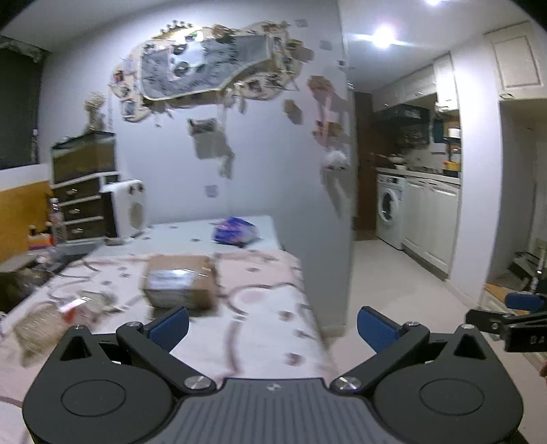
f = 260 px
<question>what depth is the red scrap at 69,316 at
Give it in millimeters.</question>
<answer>Around 323 mm.</answer>
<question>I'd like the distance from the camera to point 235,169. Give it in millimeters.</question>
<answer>That's 1126 mm.</answer>
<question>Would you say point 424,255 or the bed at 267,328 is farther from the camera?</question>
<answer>Probably point 424,255.</answer>
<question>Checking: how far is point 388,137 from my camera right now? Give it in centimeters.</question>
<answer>Around 303.1 cm.</answer>
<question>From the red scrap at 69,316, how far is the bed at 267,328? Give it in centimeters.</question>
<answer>My estimate is 34.3 cm.</answer>
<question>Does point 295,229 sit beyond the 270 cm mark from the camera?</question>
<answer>Nope</answer>
